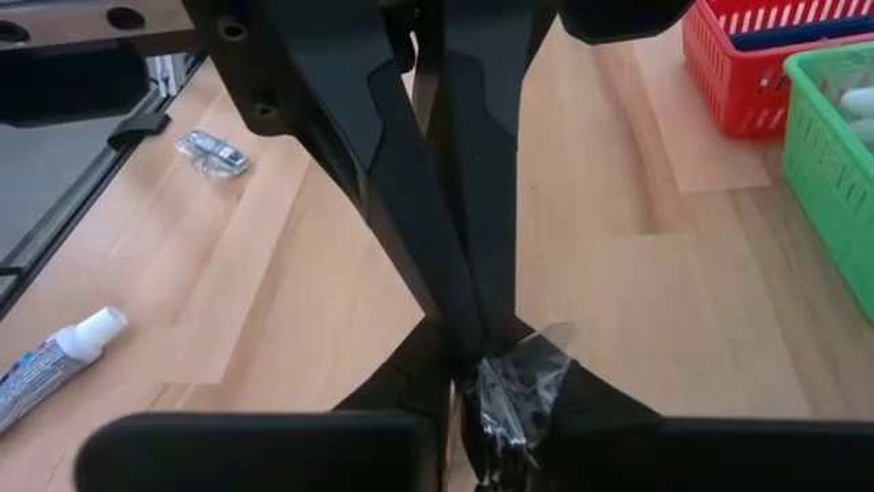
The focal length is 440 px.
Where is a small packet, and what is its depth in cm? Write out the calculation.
Location: (220, 161)
Opposite edges: (198, 169), (225, 142)
Size in pixels = √((225 − 198)² + (169 − 142)²) = 38 px
Real size ≈ 3.1 cm
Distance from the camera = focal length × real size ÷ size in pixels = 440 × 3.1 ÷ 38 = 35.9 cm
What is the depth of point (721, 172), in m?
0.23
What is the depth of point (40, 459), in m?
0.22
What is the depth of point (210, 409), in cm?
21.3
